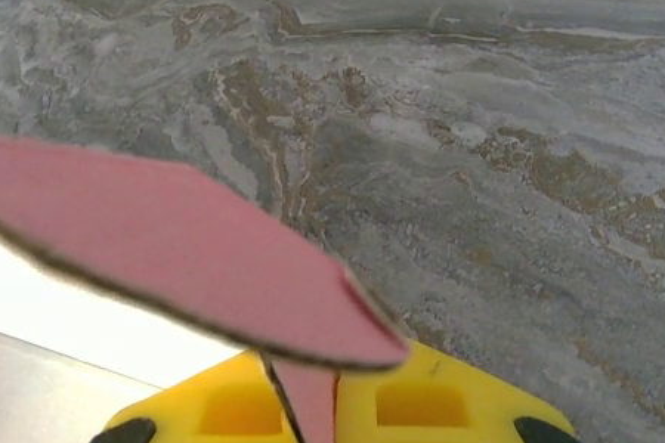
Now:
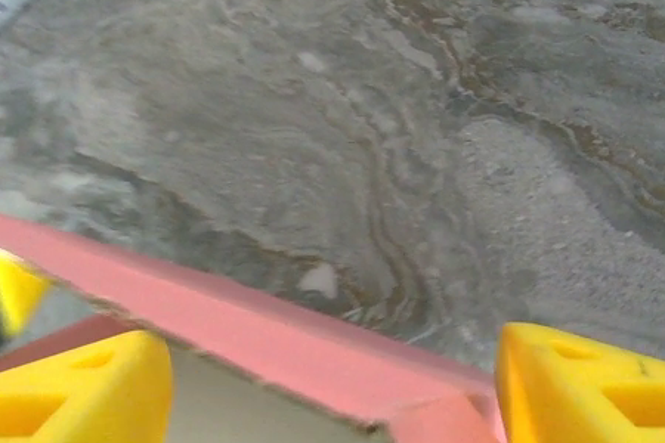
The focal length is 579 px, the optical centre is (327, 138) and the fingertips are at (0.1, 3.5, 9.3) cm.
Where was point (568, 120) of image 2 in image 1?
[413, 315]
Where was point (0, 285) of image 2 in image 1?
out of view
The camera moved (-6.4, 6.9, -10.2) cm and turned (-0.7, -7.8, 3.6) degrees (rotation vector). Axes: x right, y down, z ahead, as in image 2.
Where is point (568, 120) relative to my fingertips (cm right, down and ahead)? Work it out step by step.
Match in image 1: (413, 315)
Lens distortion: small
With the camera's turn undone = (413, 315) rotated by (0.7, 7.8, -3.6) degrees = (506, 304)
Shift in y = 304 - 120 = 184 px
Pixels from centre = 304 - 138 = 166 px
Depth = (focal length × move down - pixels from centre × move ahead) / shift = (579 × 6.9 - 166 × (-10.2)) / 184 = (3995.1 - (-1693.2)) / 184 = 5688.3 / 184 = 30.9 cm
Right of the camera = (x - centre x) × depth / focal length = (568 - 327) × 30.9 / 579 = 12.9 cm
Down from the camera = (y - centre y) × depth / focal length = (120 - 138) × 30.9 / 579 = -1.0 cm
Offset = (right, down, depth) - fingertips = (12.9, -1.0, 30.9) - (0.1, 3.5, 9.3) = (12.8, -4.5, 21.6) cm
Would the fingertips close on that exact spot? no
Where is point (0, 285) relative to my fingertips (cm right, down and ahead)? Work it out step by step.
Match in image 1: out of view, so can't triangulate
Estimated depth ≈ 19.2 cm
Right of the camera = (x - centre x) × depth / focal length = (0 - 327) × 19.2 / 579 = -10.8 cm
Down from the camera = (y - centre y) × depth / focal length = (285 - 138) × 19.2 / 579 = 4.9 cm
Offset = (right, down, depth) - fingertips = (-10.8, 4.9, 19.2) - (0.1, 3.5, 9.3) = (-10.9, 1.4, 9.9) cm
Would the fingertips close on that exact spot? no
